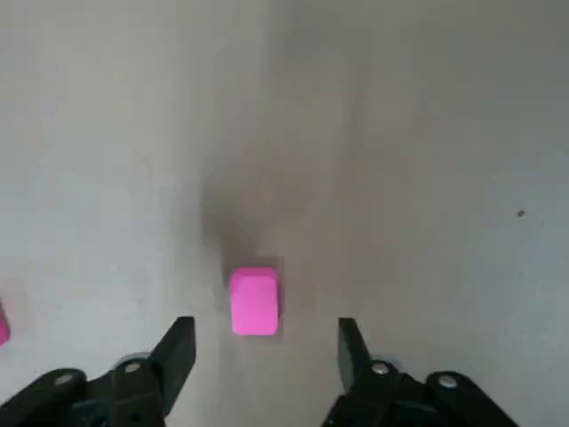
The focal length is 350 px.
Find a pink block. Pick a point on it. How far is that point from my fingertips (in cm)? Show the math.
Where the fingertips would meet: at (267, 330), depth ~ 15.6 cm
Pink block: at (253, 285), depth ~ 17.4 cm
Ahead = object depth - fingertip depth = 17.4 - 15.6 = 1.8 cm
Right of the fingertips ~ -0.8 cm
Down from the fingertips ~ -1.7 cm
Straight-line distance = sqrt(ahead**2 + right**2 + down**2) = sqrt(1.8**2 + (-0.8)**2 + (-1.7)**2) = 2.6 cm
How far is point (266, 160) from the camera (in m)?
0.169
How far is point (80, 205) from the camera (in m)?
0.177
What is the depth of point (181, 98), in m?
0.164
